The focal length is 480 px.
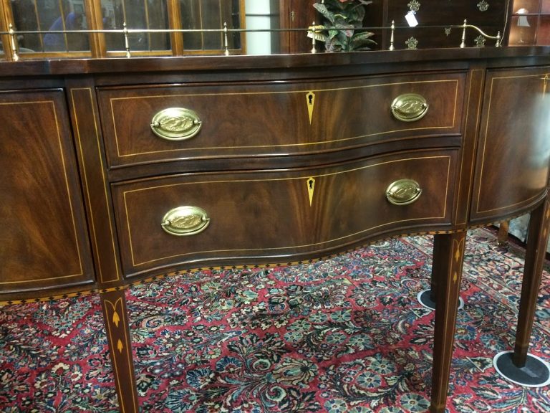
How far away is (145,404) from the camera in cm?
130

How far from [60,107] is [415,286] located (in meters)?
1.54

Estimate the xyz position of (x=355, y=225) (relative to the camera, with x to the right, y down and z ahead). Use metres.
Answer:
(0.16, 0.04, 0.95)

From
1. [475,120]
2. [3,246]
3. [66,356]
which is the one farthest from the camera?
[66,356]

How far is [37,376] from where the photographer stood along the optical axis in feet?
4.67

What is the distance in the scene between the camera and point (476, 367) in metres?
1.42

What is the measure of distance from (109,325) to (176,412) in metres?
0.51

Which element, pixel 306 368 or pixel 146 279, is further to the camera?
pixel 306 368

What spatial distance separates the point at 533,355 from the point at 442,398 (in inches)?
17.8

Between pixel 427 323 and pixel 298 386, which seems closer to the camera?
pixel 298 386

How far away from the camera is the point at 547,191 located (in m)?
1.24

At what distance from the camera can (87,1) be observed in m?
2.09

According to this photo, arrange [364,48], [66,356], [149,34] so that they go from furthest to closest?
[364,48] → [149,34] → [66,356]

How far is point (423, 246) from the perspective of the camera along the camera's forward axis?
2.26 meters

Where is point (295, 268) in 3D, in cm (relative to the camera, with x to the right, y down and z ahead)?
(9, 27, 208)

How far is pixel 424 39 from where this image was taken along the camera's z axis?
245 cm

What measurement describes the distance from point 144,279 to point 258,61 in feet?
1.40

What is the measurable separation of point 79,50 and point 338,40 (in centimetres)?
119

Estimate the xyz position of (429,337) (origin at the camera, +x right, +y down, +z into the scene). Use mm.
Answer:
(506, 429, 1562)

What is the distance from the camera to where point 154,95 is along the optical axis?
759 mm

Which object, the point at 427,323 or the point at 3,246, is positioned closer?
the point at 3,246

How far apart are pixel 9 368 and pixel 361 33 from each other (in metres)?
2.15

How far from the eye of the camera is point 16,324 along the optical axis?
1.72m
